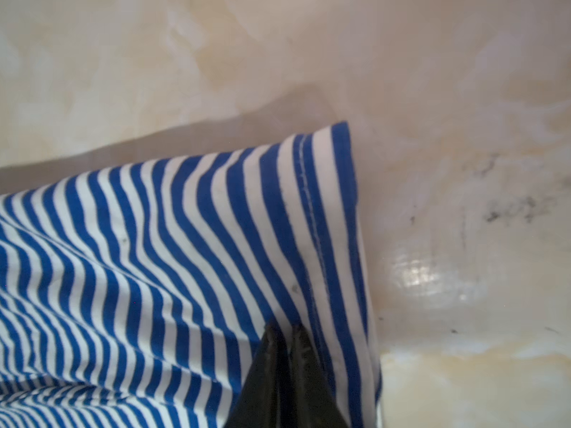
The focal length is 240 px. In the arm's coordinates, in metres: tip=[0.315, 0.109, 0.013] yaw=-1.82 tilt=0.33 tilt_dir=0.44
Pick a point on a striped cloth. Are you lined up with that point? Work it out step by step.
Striped cloth: pixel (124, 275)
Where the gripper would land: (280, 340)
Error right in the image ≈ -0.067 m
Error up in the image ≈ 0.020 m
Image right, in the arm's axes = (cos(yaw), sin(yaw)) = (cos(-1.82), sin(-1.82)) = (-0.247, -0.969)
Image up, in the arm's axes = (-sin(yaw), cos(yaw)) = (0.969, -0.247)
Move = error right × image right + error up × image up = -0.067 × (-0.247, -0.969) + 0.020 × (0.969, -0.247) = (0.036, 0.060) m
Target = tip + move = (0.315, 0.109) + (0.036, 0.060) = (0.351, 0.169) m
Length of the move = √(0.036² + 0.060²) = 0.070 m
Lined up (within 0.02 m)? 0.070 ≥ 0.02, so no
